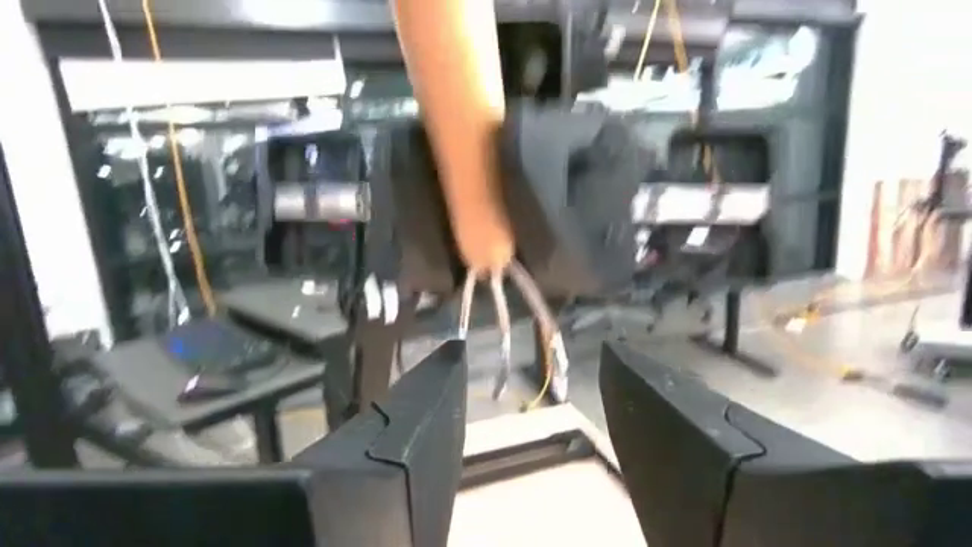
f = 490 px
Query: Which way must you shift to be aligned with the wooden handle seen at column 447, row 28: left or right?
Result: Left
